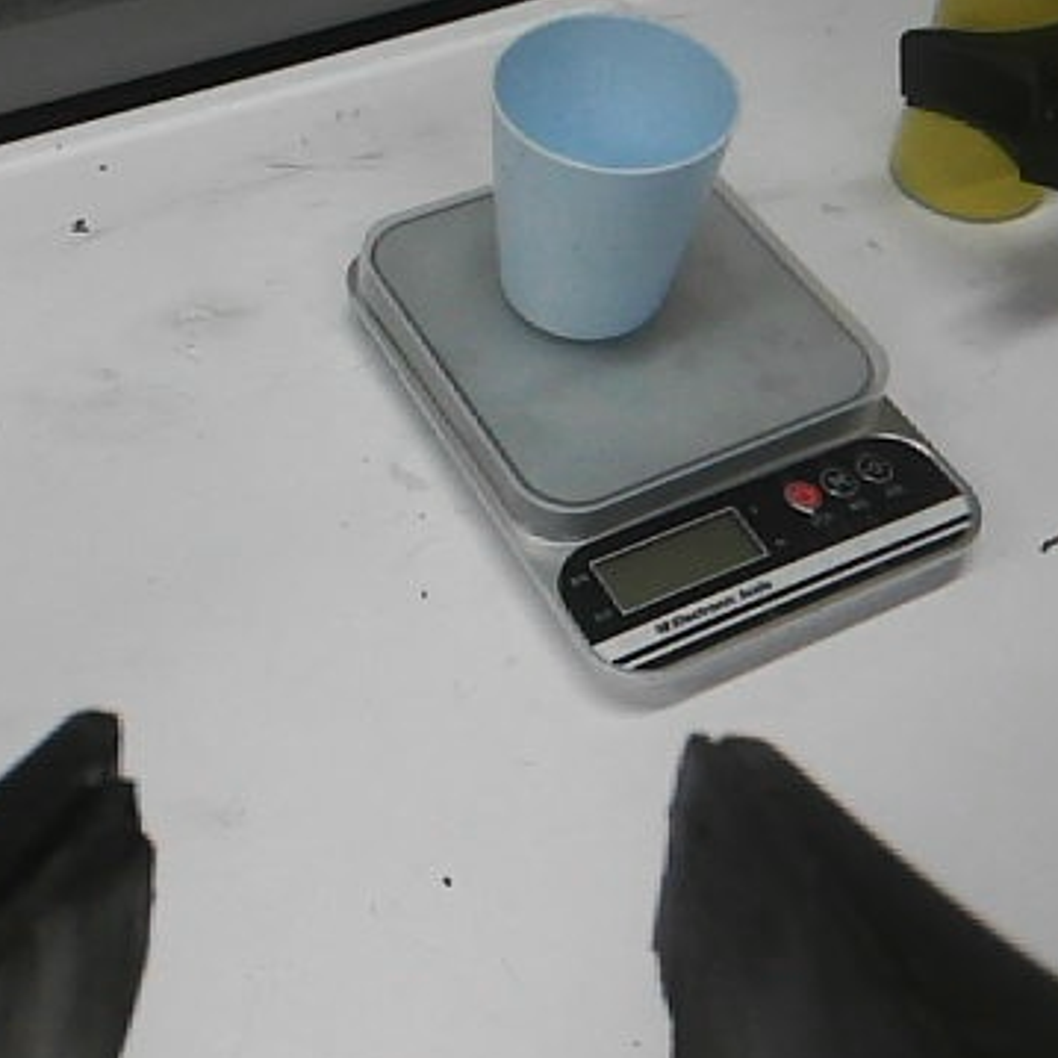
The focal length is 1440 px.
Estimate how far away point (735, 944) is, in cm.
10.4
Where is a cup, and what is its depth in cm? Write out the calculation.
Position in the image: (617, 113)
Endpoints: (615, 16), (615, 337)
Apparent size = 337 - 16 = 321 px
True size: about 10.1 cm
Distance from the camera = focal length * true size / apparent size = 1440 * 10.1 / 321 = 45.3 cm
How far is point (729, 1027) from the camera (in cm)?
10.5
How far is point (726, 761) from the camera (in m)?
0.110
